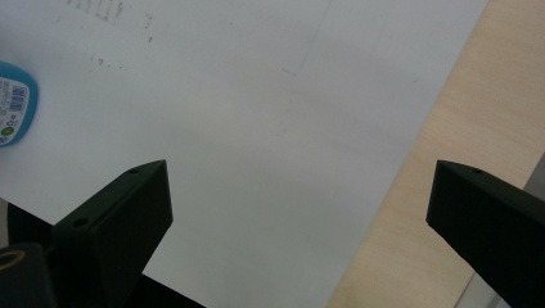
Guess how far the bottle seen at column 16, row 102 is from the lens. [mm] Digits only.
332
Distance of the bottle seen at column 16, row 102 relative to point column 176, row 72, in mm? Digits only.
194
What's the camera's distance to point column 285, row 18, in mm? Digits only.
323
depth of point column 52, row 57
[mm] Digits only.
356
